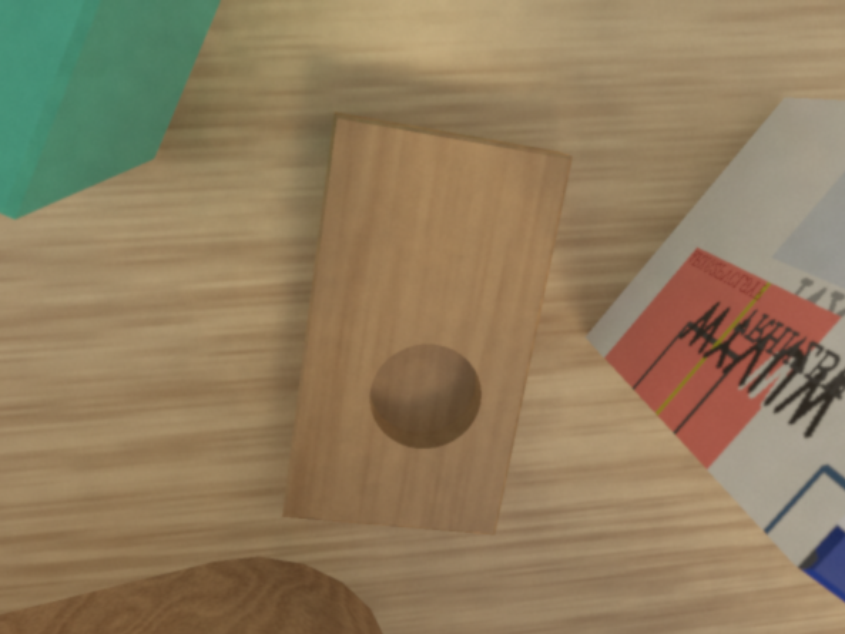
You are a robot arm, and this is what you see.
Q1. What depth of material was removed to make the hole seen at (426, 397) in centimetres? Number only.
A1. 0.6

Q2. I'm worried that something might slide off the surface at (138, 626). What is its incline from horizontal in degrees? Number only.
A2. 90

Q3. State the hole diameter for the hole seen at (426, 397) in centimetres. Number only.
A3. 1.7

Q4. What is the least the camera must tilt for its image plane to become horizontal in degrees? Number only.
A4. 16

